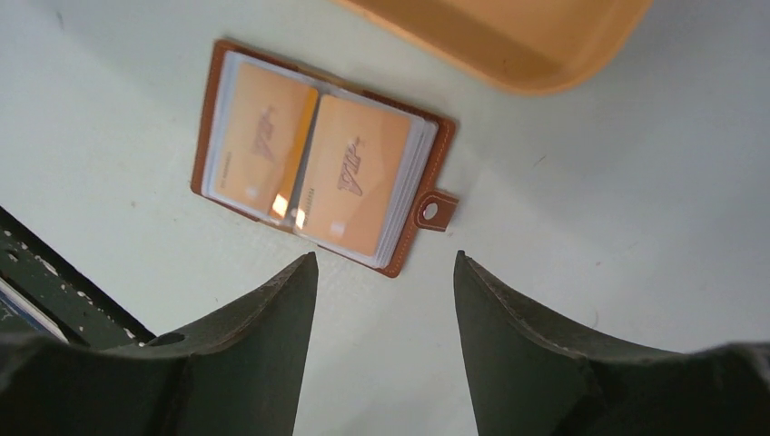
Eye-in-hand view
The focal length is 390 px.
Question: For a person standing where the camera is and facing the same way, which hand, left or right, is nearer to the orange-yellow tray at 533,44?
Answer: right

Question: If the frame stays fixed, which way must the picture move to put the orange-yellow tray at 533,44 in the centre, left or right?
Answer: left

